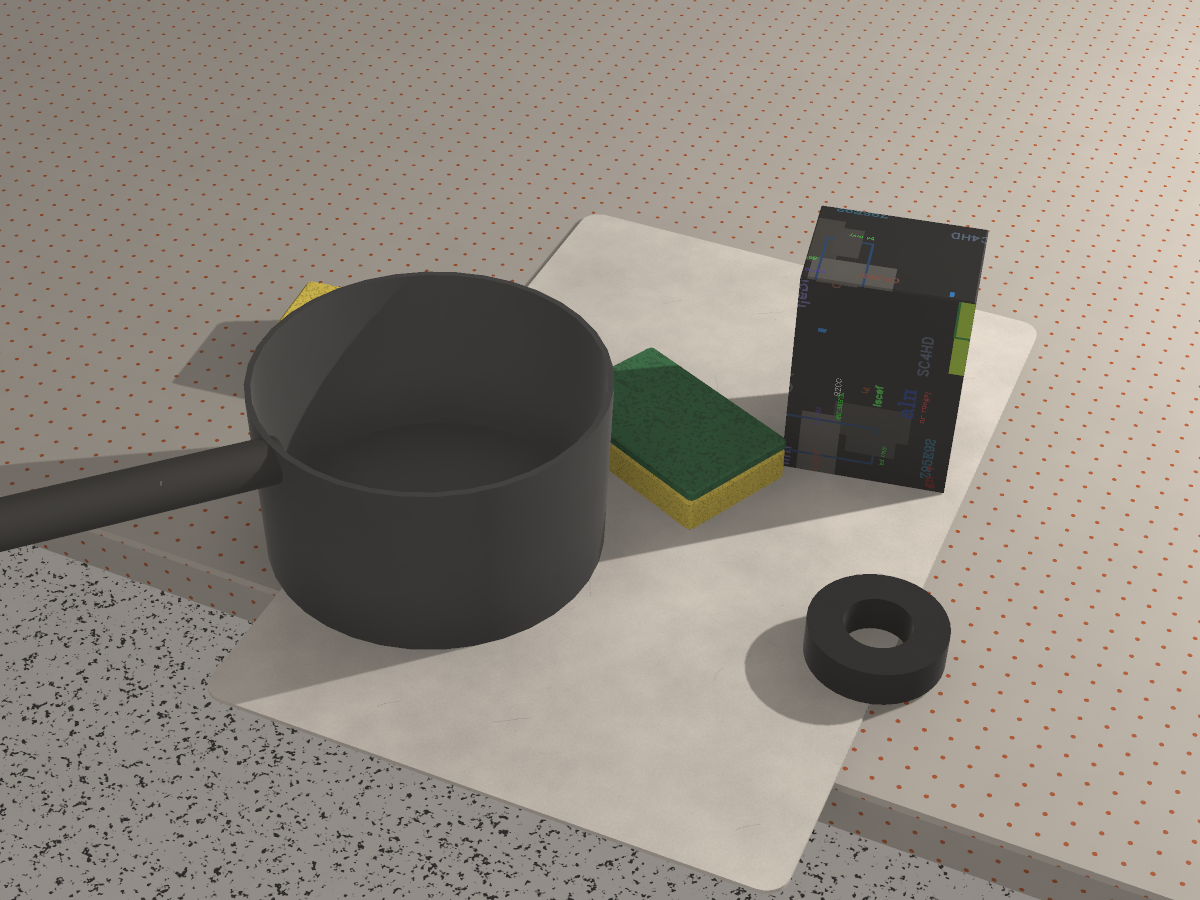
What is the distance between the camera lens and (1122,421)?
3.524ft

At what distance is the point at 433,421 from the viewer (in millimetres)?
1051

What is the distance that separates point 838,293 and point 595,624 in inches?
7.66

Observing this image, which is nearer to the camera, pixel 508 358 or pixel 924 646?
pixel 924 646

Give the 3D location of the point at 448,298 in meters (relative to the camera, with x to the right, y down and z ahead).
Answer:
(-0.075, -0.075, 1.004)

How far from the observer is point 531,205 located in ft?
4.017

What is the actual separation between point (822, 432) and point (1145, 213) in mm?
337

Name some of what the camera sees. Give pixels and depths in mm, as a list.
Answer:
- box (881, 347): 975 mm
- pot (400, 425): 1048 mm

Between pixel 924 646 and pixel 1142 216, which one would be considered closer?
pixel 924 646

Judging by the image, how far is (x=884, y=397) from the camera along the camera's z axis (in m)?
0.993

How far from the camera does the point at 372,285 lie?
0.991 m

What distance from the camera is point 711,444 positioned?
1008 mm

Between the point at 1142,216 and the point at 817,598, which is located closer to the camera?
the point at 817,598

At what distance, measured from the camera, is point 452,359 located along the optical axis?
102.6 cm

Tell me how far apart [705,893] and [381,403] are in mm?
910

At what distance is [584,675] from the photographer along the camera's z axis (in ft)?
3.015

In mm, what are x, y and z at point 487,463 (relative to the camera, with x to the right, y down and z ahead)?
(-57, 7, 1027)

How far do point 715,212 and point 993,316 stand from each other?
0.609 ft
